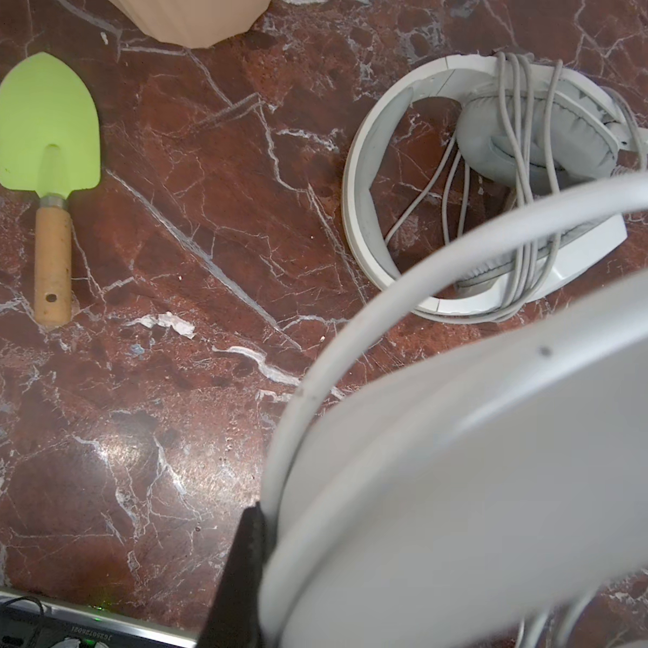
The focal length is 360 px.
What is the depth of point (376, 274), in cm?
28.0
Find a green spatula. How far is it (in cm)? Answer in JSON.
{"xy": [45, 115], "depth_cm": 27.5}
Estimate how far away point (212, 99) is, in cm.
29.9
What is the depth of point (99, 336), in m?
0.30
